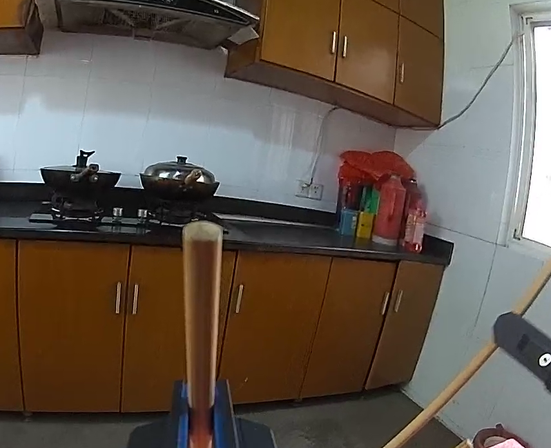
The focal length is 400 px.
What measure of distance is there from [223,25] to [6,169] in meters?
1.105

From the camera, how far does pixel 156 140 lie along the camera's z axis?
1.741 metres

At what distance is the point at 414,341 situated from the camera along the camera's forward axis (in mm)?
1924

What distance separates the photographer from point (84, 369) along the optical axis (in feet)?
3.936

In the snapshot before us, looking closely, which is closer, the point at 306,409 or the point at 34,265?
the point at 34,265

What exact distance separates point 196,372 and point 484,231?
1963 millimetres

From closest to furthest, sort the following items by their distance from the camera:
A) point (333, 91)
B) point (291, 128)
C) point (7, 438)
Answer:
1. point (7, 438)
2. point (333, 91)
3. point (291, 128)

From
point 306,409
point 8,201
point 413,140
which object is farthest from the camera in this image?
point 413,140

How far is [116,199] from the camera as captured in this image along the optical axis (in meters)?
1.491

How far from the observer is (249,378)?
59.85 inches

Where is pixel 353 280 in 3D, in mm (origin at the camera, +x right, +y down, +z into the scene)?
(334, 230, 1656)

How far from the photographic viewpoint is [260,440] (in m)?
0.087

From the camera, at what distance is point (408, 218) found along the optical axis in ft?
6.306

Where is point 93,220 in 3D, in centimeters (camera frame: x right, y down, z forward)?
(-61.6, -2.6, 126.0)

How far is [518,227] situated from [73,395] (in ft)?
6.803

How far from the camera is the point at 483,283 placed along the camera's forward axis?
1.714m

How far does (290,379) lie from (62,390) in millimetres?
943

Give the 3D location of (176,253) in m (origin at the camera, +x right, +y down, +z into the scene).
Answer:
(-0.330, 0.094, 1.293)

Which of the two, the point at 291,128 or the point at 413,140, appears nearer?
the point at 291,128

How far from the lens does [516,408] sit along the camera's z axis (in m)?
1.415

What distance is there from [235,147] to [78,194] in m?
0.842

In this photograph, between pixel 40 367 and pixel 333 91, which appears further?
pixel 333 91

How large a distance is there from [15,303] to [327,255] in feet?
3.810
